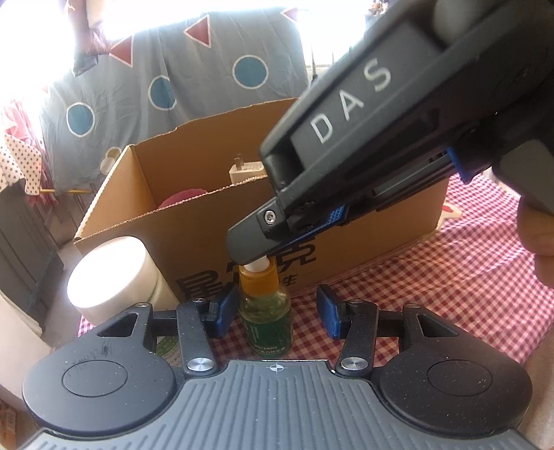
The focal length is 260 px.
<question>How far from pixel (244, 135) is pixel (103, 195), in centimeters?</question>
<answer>~20.0cm</answer>
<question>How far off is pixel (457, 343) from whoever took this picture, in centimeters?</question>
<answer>~6.1cm</answer>
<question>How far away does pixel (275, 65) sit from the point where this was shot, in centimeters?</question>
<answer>~127.9cm</answer>
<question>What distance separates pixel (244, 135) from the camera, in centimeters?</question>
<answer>~31.8cm</answer>
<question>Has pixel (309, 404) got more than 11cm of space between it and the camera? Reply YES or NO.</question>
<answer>NO</answer>
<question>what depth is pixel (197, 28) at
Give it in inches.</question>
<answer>~40.6in</answer>
